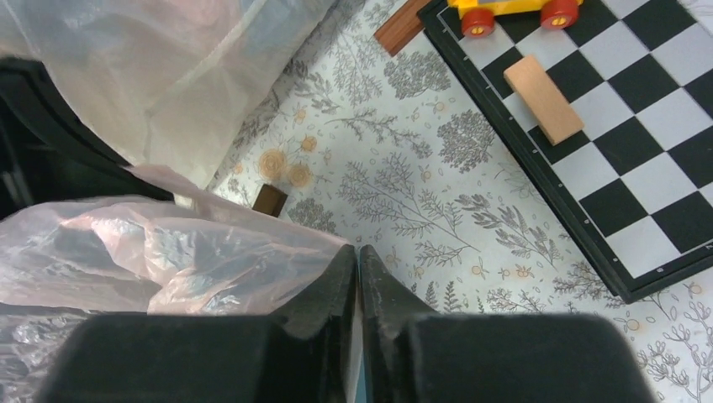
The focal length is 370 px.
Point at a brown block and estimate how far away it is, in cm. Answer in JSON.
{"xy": [528, 79], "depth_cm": 30.0}
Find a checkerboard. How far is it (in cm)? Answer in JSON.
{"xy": [622, 180], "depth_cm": 28.5}
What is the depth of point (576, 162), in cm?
29.7
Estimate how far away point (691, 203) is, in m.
0.27
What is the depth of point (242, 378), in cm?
3.0
